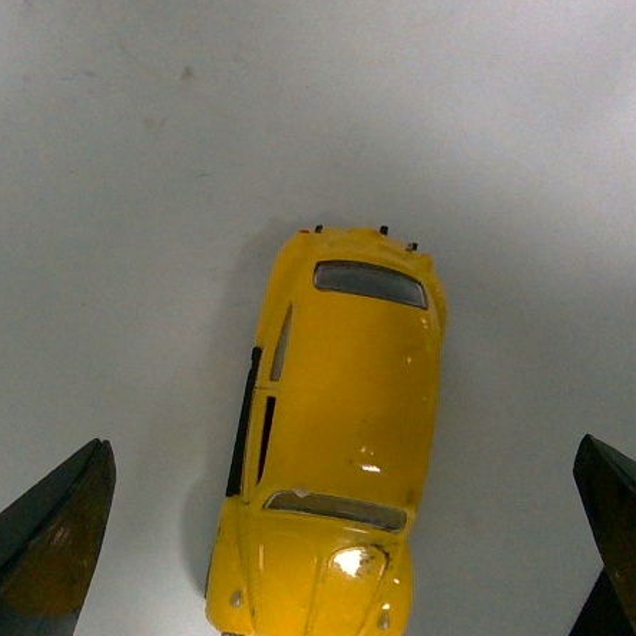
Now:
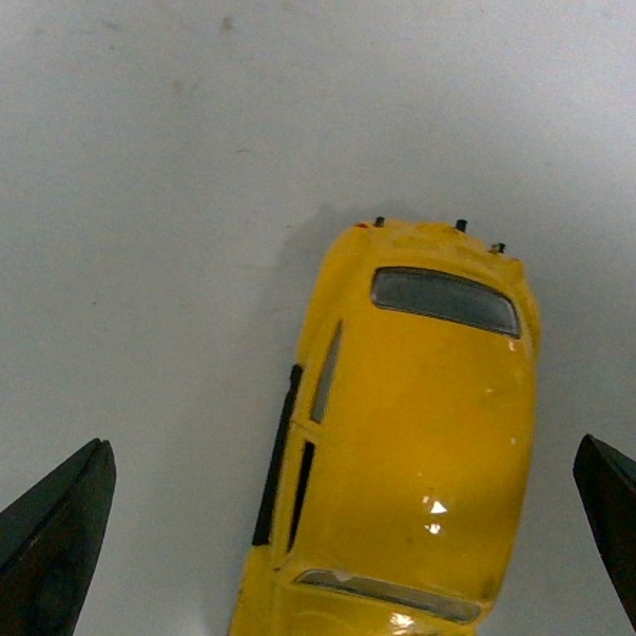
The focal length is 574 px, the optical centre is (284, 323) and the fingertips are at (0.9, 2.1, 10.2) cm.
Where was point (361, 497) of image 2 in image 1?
[313, 432]
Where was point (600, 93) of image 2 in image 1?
[486, 124]
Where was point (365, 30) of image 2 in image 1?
[301, 77]
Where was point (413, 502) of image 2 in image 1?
[352, 433]
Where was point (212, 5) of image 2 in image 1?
[175, 56]
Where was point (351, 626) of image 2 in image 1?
[309, 541]
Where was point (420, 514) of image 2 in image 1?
[358, 443]
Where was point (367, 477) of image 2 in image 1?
[317, 418]
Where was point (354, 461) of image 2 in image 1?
[306, 406]
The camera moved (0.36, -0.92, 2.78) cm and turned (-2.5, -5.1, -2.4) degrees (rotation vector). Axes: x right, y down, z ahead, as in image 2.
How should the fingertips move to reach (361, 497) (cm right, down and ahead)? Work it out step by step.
Match in image 1: (313, 432)
Lens distortion: small
With the camera's turn undone = (313, 432) rotated by (2.5, 5.1, 2.4) degrees = (360, 409)
Shift in y = 409 − 497 = -88 px
Pixels from centre = 409 − 323 = 86 px
Depth = (focal length × move down − pixels from centre × move ahead) ÷ shift = (574 × (-0.92) − 86 × 2.78) ÷ (-88) = (-528.08 − 239.08) ÷ (-88) = -767.16 ÷ (-88) = 8.7 cm
Right of the camera = (x − centre x) × depth ÷ focal length = (361 − 284) × 8.7 ÷ 574 = 1.2 cm
Down from the camera = (y − centre y) × depth ÷ focal length = (497 − 323) × 8.7 ÷ 574 = 2.6 cm
From the fingertips = (right, down, depth) − fingertips = (1.2, 2.6, 8.7) − (0.9, 2.1, 10.2) = (0.3, 0.5, -1.5) cm
Between the fingers? yes
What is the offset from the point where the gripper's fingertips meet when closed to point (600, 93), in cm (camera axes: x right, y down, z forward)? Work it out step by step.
Match in image 1: (486, 124)
Lens distortion: small
With the camera's turn undone = (486, 124) rotated by (2.5, 5.1, 2.4) degrees = (559, 98)
Shift in x = 559 − 600 = -41 px
Pixels from centre = 559 − 284 = 275 px
Depth = (focal length × move right − pixels from centre × move ahead) ÷ shift = (574 × 0.36 − 275 × 2.78) ÷ (-41) = (206.64 − 764.5) ÷ (-41) = -557.86 ÷ (-41) = 13.6 cm
Right of the camera = (x − centre x) × depth ÷ focal length = (600 − 284) × 13.6 ÷ 574 = 7.5 cm
Down from the camera = (y − centre y) × depth ÷ focal length = (93 − 323) × 13.6 ÷ 574 = -5.4 cm
From the fingertips = (right, down, depth) − fingertips = (7.5, -5.4, 13.6) − (0.9, 2.1, 10.2) = (6.6, -7.5, 3.4) cm
Between the fingers? no
